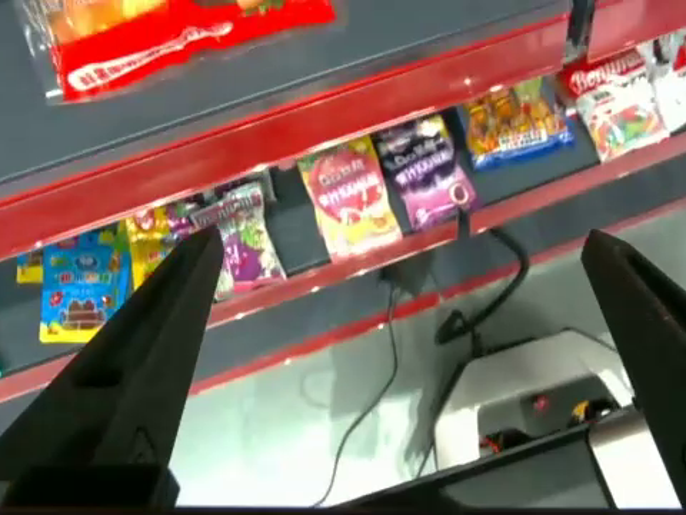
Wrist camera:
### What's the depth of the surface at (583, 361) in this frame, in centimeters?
~91.6 centimeters.

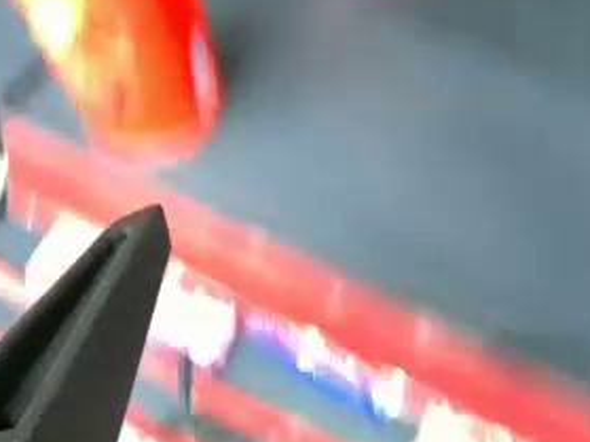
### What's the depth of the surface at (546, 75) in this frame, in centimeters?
~33.7 centimeters.

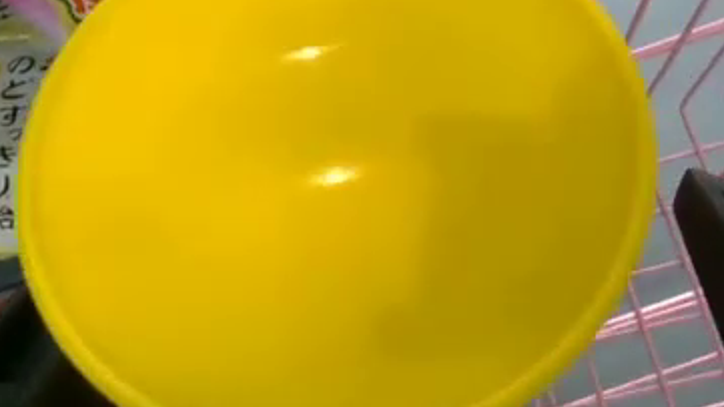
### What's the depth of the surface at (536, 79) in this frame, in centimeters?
~9.0 centimeters.

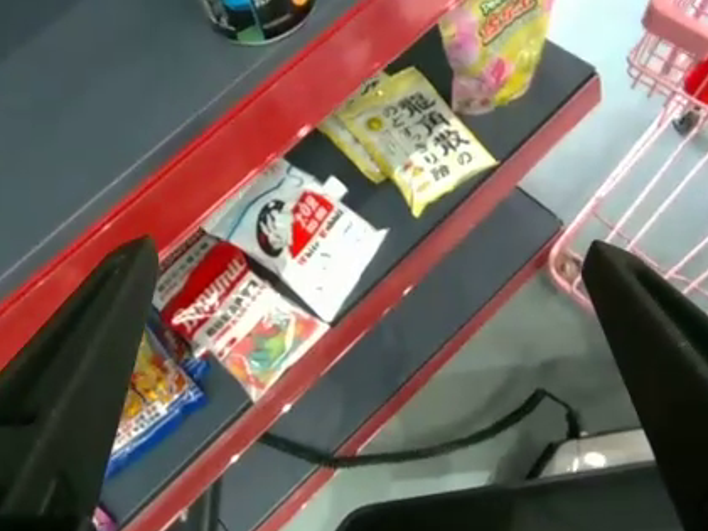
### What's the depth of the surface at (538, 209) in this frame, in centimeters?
~110.5 centimeters.

